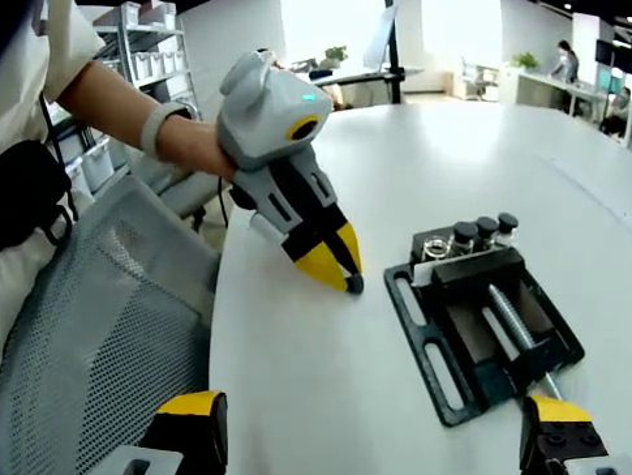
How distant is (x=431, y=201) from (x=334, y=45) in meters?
4.087

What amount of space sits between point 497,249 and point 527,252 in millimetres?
89

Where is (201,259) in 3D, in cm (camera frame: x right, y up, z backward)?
(-14.2, -2.3, -32.0)

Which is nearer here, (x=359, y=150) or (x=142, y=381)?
(x=142, y=381)

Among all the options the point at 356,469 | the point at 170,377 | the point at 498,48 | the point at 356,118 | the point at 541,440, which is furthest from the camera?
the point at 498,48

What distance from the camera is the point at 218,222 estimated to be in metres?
1.742

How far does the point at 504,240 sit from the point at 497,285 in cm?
3.9

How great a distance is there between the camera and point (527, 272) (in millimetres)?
208

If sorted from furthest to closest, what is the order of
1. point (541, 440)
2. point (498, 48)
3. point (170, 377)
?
point (498, 48)
point (170, 377)
point (541, 440)

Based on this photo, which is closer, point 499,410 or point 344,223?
point 499,410

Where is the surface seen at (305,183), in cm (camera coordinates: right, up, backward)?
(-1.0, 4.9, -24.9)

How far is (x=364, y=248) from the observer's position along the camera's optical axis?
28.8 centimetres

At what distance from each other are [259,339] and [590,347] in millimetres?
298

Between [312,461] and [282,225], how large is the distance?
177 mm

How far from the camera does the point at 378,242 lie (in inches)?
11.50

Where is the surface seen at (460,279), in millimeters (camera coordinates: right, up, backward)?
(104, -30, -178)

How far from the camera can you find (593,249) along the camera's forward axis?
0.673 ft

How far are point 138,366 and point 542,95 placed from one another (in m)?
3.902

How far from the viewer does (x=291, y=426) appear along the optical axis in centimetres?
16.5

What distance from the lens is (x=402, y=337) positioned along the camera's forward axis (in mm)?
200

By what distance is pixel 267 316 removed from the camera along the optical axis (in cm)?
24.6

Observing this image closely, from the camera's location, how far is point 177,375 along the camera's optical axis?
0.226 metres

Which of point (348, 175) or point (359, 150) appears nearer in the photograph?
point (348, 175)
